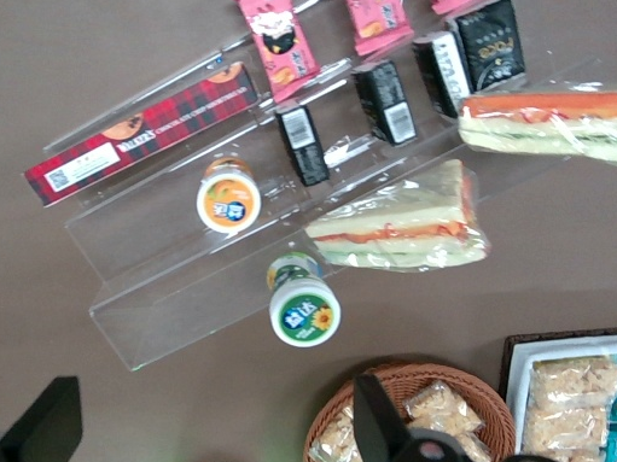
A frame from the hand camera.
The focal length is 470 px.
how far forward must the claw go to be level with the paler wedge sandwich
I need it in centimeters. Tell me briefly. 20.8 cm in the pointing direction.
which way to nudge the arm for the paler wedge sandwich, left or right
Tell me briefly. Right, that's it.
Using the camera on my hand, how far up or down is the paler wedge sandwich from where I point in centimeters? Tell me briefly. You need 2.2 cm up.
